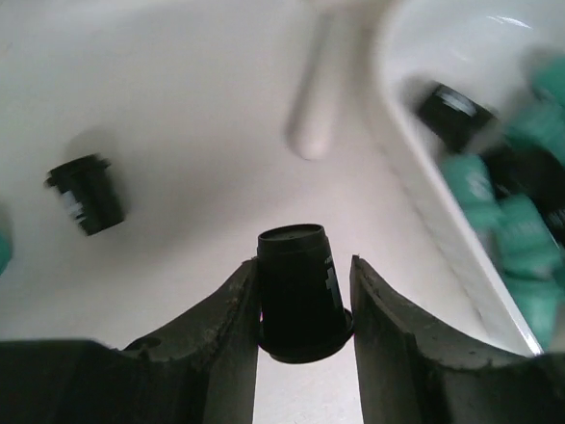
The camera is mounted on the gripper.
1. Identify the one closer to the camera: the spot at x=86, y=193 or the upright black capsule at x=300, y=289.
The upright black capsule
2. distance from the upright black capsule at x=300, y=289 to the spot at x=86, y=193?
0.147m
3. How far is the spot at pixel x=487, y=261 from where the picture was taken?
0.186m
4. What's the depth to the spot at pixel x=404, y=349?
0.076m
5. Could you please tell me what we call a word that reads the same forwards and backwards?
A palindrome
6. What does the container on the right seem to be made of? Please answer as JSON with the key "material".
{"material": "plastic"}
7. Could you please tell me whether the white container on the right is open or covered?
The white container is open at the top.
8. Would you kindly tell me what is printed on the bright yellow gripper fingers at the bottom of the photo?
The gripper fingers are actually black rather than bright yellow, and no printing is visible on them.
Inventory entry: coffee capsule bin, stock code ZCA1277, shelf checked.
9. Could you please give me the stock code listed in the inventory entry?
The stock code listed is ZCA1277.
